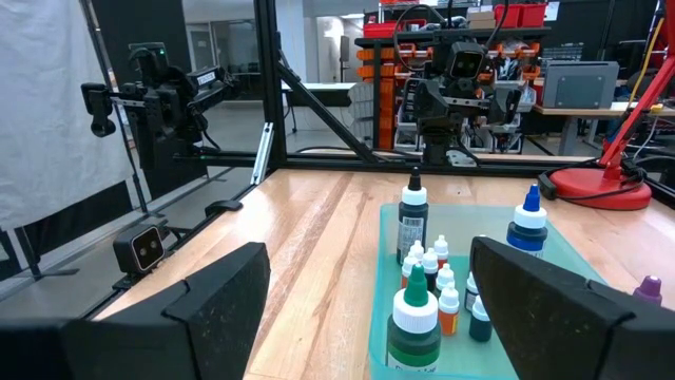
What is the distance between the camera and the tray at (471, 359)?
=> ~28.3 cm.
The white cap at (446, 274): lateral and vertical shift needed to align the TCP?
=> 9.4 cm to the right, then 13.4 cm down.
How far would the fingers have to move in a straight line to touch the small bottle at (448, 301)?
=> ~21.9 cm.
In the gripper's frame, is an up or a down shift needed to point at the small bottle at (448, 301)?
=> Down.
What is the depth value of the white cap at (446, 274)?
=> ~32.7 cm.
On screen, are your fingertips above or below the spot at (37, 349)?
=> Above.
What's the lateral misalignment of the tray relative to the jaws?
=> 10.1 cm to the right.
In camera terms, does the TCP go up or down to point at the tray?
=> Down.
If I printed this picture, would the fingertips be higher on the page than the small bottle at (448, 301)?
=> Yes.
